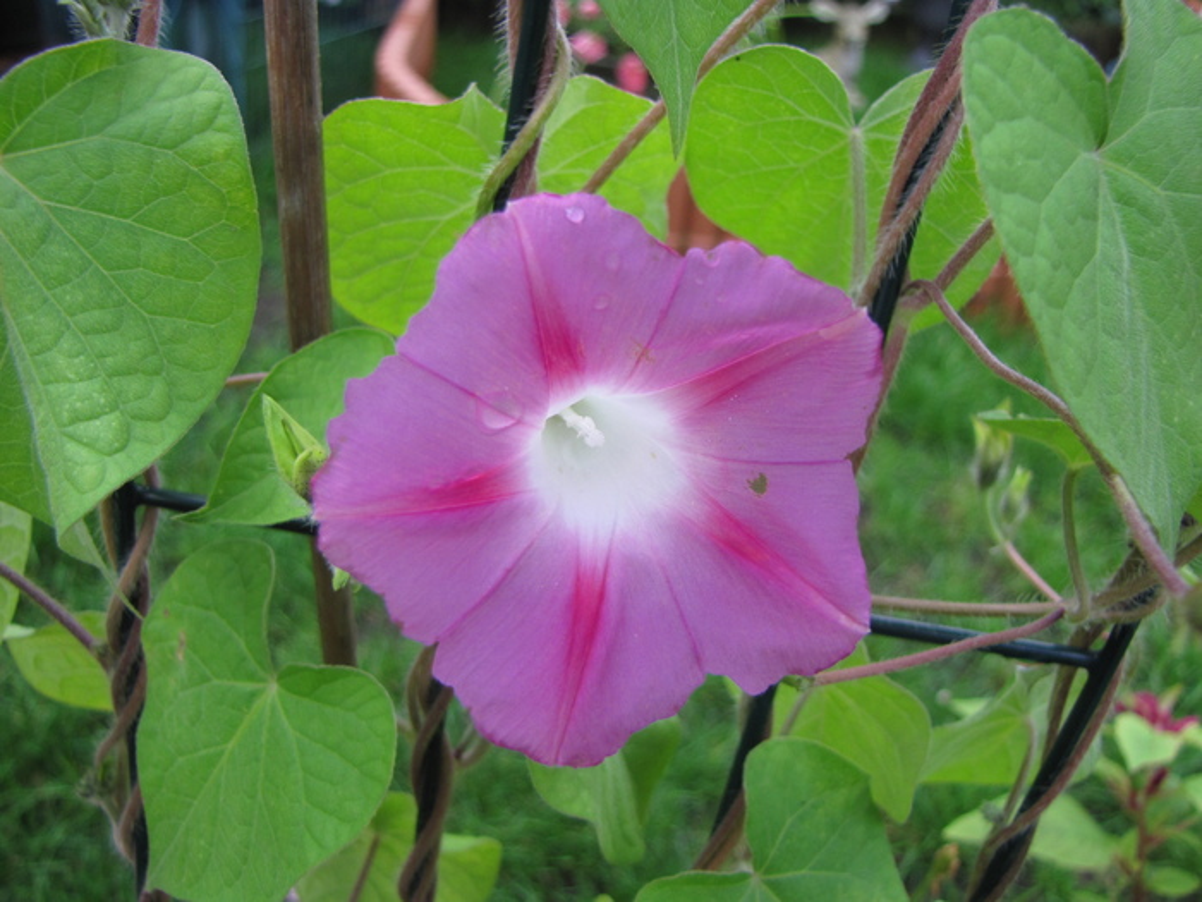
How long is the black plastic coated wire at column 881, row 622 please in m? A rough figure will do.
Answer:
0.15
